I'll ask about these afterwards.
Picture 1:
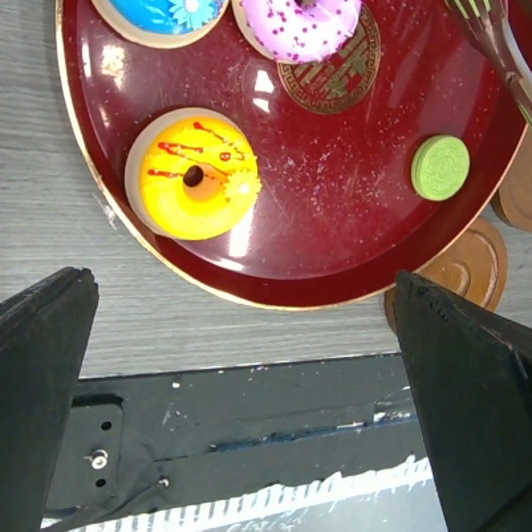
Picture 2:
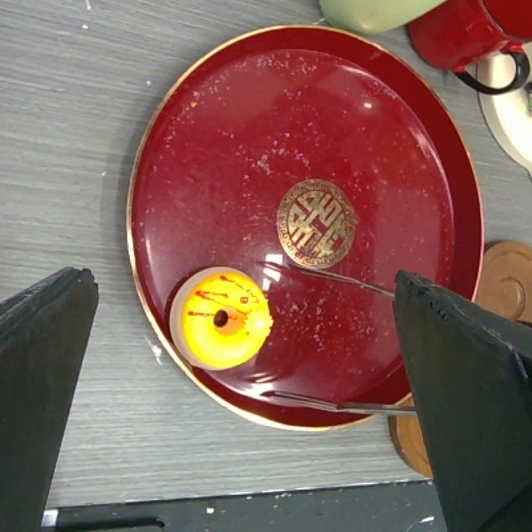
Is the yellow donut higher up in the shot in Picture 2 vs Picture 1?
no
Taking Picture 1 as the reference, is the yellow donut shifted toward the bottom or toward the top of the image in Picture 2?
toward the bottom
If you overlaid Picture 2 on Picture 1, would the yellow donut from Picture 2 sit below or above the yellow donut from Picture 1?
below
